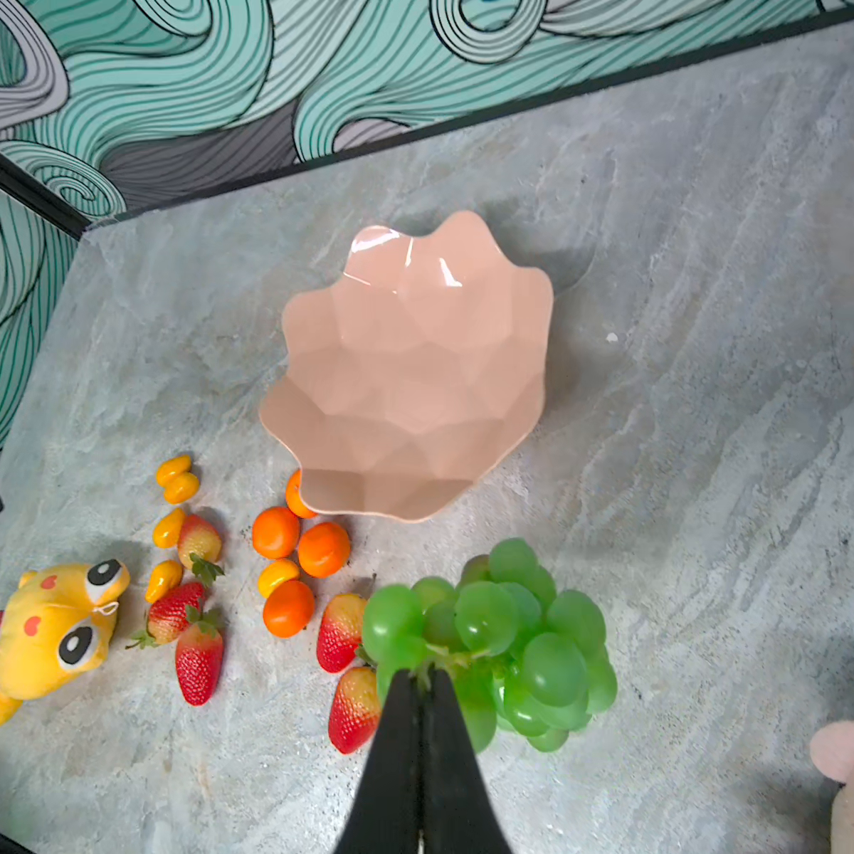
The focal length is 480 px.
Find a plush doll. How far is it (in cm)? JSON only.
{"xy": [30, 645], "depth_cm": 42.1}
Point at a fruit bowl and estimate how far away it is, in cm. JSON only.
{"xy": [406, 398], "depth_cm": 43.8}
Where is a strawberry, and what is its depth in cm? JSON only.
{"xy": [339, 630], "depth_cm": 36.4}
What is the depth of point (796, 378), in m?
0.325
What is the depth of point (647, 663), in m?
0.308
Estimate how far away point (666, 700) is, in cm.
29.8
